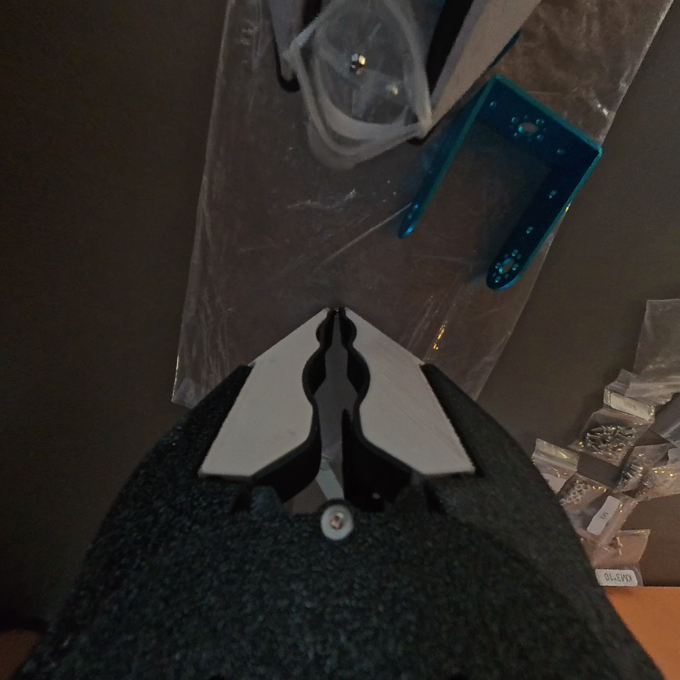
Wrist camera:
Find the depth of the point at <464, 164>.
A: 9.7cm
B: 13.6cm
C: 19.2cm
D: 27.0cm
B
Please tell me the depth of the point at <300, 375> as seen from the camera.
A: 9.1cm
B: 17.3cm
A
For this image, determine the depth of the point at <310, 169>.
A: 13.4cm
B: 20.8cm
A
If you measured from the camera, would the point at <411, 669> or the point at <4, 492> be closer?
A: the point at <411, 669>
B: the point at <4, 492>
A
Estimate the distance from the camera to the point at <541, 265>.
A: 5.1cm
B: 15.2cm
C: 8.8cm
B
What is the distance between the camera and the point at <48, 567>?
A: 41.7cm
B: 19.4cm
C: 4.2cm
D: 9.0cm
B
